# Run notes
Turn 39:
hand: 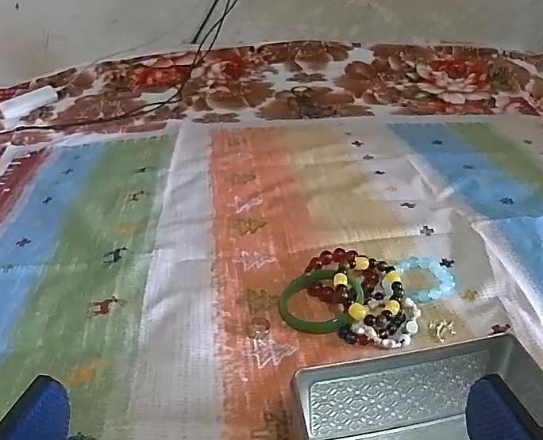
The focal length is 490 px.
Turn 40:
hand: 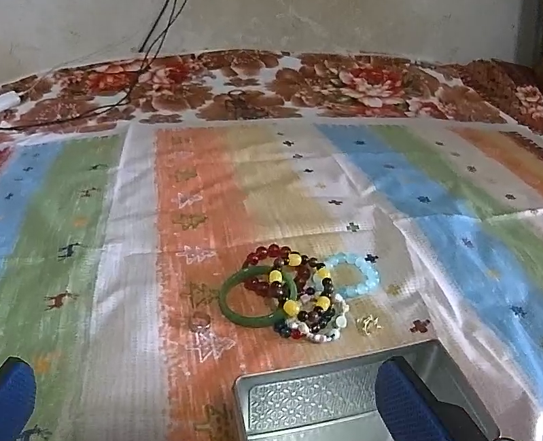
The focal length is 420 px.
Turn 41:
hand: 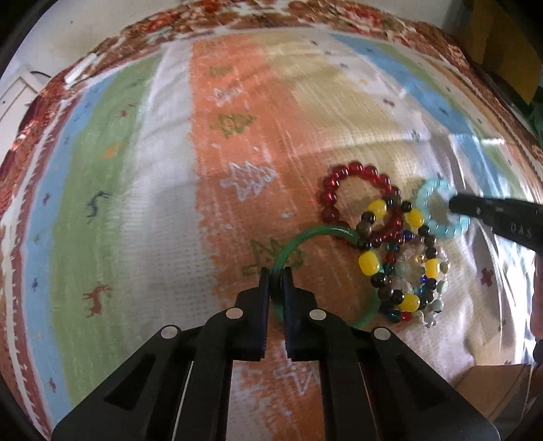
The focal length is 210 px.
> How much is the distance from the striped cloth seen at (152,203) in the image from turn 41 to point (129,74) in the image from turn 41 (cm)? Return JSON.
{"answer_cm": 35}
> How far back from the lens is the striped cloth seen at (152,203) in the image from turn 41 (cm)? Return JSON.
{"answer_cm": 14}
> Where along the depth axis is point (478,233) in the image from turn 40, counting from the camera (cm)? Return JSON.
{"answer_cm": 50}
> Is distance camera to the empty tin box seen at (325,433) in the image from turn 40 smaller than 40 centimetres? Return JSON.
{"answer": true}
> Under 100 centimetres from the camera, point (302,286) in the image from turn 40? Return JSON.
{"answer": true}
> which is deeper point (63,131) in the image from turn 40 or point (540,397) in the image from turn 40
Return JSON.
{"answer": "point (63,131) in the image from turn 40"}
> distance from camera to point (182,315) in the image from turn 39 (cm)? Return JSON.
{"answer_cm": 41}
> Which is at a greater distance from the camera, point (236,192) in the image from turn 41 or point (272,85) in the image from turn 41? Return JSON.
{"answer": "point (272,85) in the image from turn 41"}
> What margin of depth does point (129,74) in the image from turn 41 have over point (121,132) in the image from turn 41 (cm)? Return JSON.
{"answer_cm": 7}
